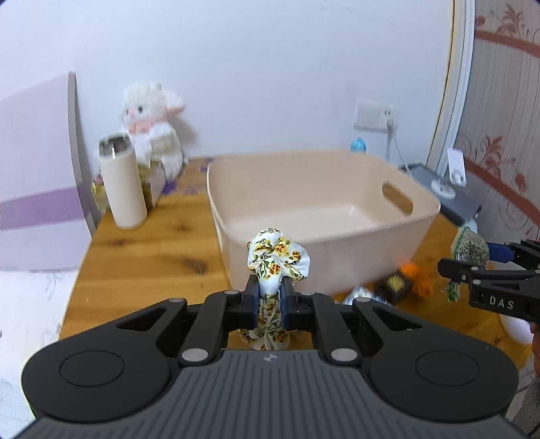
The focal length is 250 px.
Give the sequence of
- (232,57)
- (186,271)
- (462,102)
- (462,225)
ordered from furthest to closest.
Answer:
(462,102)
(462,225)
(232,57)
(186,271)

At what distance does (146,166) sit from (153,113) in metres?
0.120

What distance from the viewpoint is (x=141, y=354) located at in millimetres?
55

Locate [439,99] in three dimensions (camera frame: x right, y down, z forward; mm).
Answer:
(629, -446, 715)

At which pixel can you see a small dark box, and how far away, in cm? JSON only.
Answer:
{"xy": [396, 287], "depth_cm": 28.2}

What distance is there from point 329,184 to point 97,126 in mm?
579

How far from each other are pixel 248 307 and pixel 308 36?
0.664 m

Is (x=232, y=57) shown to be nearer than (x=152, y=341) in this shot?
No

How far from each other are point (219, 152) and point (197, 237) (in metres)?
0.341

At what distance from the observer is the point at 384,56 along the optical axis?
0.590m

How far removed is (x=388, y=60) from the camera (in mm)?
597

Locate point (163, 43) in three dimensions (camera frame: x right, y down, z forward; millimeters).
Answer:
(-247, -410, 449)

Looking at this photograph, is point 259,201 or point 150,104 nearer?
point 259,201

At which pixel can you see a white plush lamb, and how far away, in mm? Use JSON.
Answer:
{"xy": [151, 124], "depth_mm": 465}

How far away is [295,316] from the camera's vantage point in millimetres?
100

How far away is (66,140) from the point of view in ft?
1.430

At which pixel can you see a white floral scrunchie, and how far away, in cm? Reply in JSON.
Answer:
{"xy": [277, 258], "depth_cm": 15.5}

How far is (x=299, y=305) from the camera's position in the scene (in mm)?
107

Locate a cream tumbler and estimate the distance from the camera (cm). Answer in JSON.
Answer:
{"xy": [122, 182], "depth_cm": 34.4}

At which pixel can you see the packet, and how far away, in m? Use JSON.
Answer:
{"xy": [469, 250], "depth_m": 0.181}

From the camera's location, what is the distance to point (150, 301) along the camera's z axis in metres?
0.282

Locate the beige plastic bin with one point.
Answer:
[254, 230]

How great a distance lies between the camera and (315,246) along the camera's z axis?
0.223 metres
